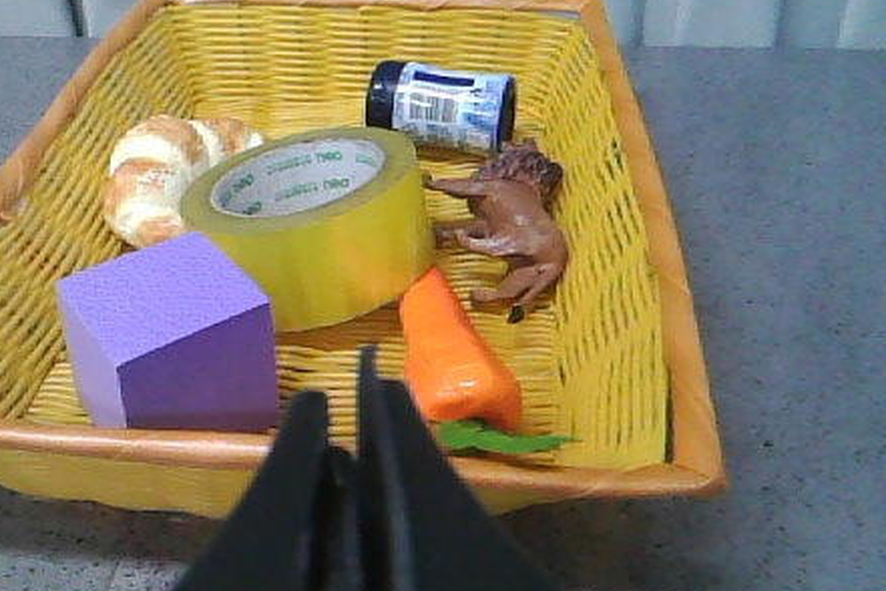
### Is the small dark jar at <443, 107> more than 9.2 centimetres in width? Format: JSON
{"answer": false}

### Which of these two is further from the camera: the carrot at <455, 350>, the small dark jar at <443, 107>? Format: JSON
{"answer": "small dark jar"}

### Depth estimate for the brown toy animal at <513, 228>, please. Give it in cm. Format: JSON
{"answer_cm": 46.1}

### Measure the small dark jar at <443, 107> for me, longest side. Give it in cm. Format: JSON
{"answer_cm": 8.4}

### How far are the small dark jar at <443, 107> and the carrot at <455, 350> from each other (cm)? Format: JSON
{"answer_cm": 21.0}

### which is deeper the tape at <310, 224> or the croissant at <161, 173>
Format: JSON
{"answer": "croissant"}

